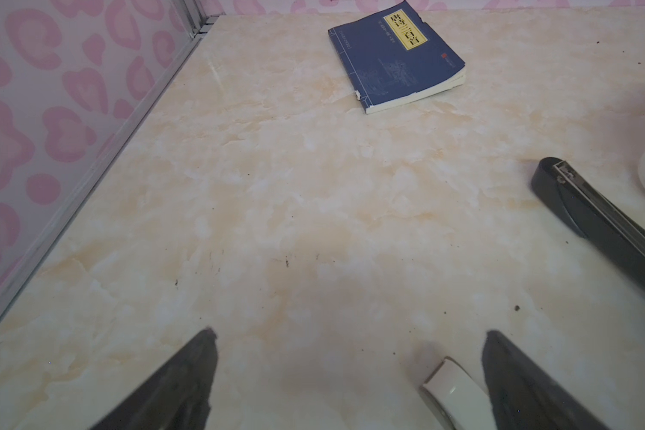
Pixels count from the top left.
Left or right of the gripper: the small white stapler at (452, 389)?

right

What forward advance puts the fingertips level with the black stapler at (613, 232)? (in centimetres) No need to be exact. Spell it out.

eleven centimetres

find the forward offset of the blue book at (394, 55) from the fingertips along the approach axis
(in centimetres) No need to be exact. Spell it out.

thirty-six centimetres

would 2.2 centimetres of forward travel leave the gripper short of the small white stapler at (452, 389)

yes

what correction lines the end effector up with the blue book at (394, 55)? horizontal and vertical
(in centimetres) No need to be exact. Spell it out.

seven centimetres right, six centimetres up

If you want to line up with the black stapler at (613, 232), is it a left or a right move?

right

